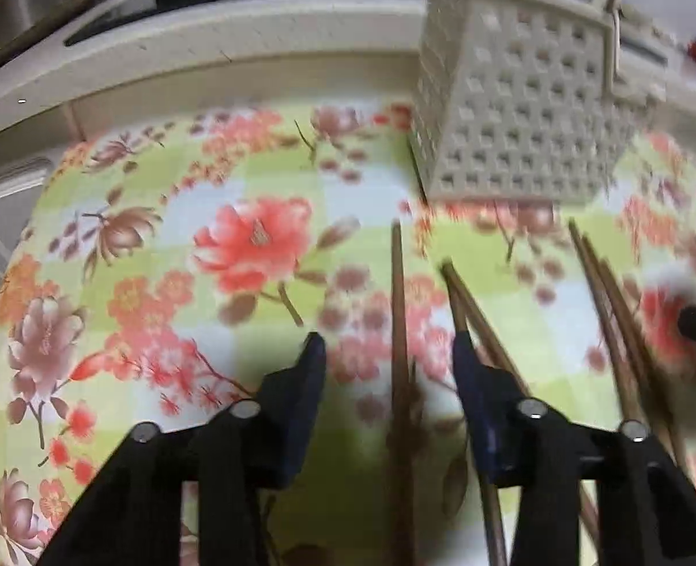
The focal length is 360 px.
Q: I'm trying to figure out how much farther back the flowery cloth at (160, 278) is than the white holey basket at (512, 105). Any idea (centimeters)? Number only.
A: 3.5
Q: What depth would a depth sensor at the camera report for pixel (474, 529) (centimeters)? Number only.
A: 12.2
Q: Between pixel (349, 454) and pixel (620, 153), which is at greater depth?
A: pixel (620, 153)
